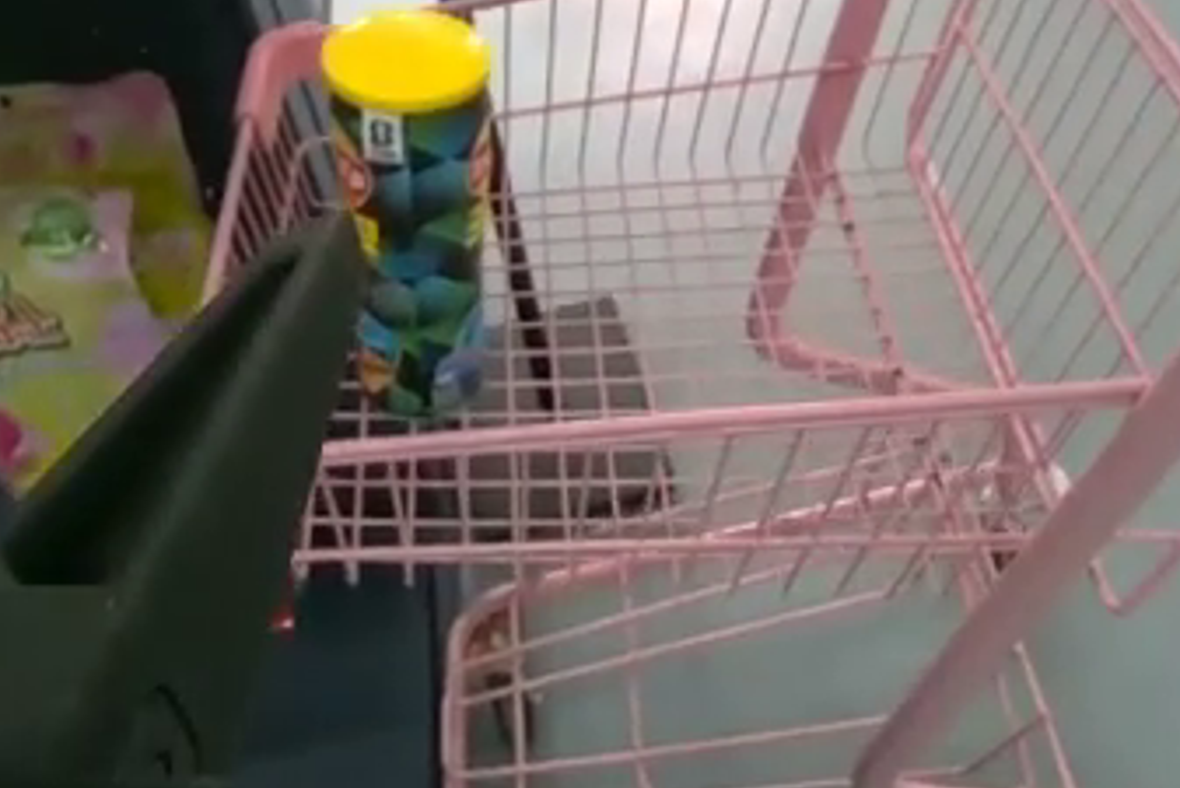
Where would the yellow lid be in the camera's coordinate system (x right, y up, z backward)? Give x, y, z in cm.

(-12.4, 9.7, -47.6)

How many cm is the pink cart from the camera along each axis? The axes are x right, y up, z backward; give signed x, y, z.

(8.0, -35.4, -111.2)

